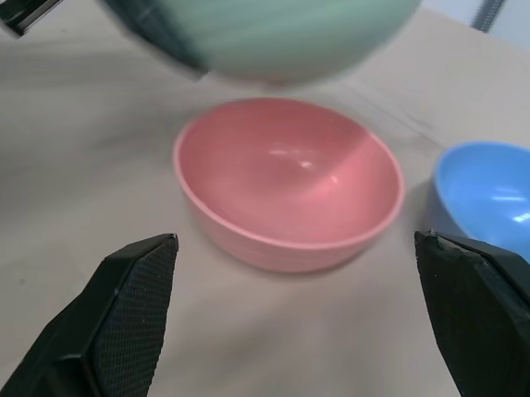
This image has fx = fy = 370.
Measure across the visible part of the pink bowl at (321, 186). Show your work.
Real size ≈ 12.6 cm
Endpoints: (180, 186), (403, 186)
Apparent size = 403 - 180 = 223 px
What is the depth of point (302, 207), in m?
0.254
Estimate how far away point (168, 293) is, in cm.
9.4
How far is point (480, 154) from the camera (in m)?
0.249
